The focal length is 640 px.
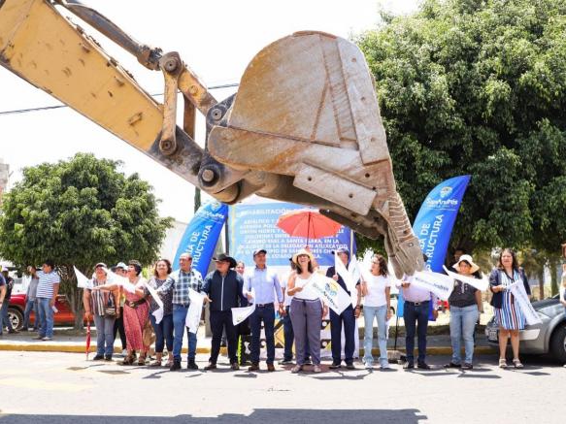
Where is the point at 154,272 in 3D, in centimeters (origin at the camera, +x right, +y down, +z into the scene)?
(-222, 104, 1109)

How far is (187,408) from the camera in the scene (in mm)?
6360

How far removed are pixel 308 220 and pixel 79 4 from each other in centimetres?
641

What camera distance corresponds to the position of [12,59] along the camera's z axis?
17.6ft

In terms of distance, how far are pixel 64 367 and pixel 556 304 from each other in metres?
8.10

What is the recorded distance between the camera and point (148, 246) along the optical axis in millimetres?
20530

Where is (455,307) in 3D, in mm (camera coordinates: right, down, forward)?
(2740, 1508, 10024)

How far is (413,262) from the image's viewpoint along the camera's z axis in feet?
17.8

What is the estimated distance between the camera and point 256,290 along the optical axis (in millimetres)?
10208

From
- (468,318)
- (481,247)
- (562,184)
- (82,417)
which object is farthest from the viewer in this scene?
(481,247)

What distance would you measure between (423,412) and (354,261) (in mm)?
4418

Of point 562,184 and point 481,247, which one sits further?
point 481,247

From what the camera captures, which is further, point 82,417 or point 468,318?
point 468,318

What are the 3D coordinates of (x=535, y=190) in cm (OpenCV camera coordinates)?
(499, -42, 1246)

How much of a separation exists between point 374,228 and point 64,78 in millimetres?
2944

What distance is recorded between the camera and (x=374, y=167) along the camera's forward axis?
490 cm

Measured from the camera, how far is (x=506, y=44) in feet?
42.2

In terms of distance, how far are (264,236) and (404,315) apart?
10.3 ft

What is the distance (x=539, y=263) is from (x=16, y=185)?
94.8 ft

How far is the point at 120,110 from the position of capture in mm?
5444

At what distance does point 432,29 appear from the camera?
14097 mm

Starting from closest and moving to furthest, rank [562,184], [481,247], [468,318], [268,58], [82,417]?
[268,58] < [82,417] < [468,318] < [562,184] < [481,247]
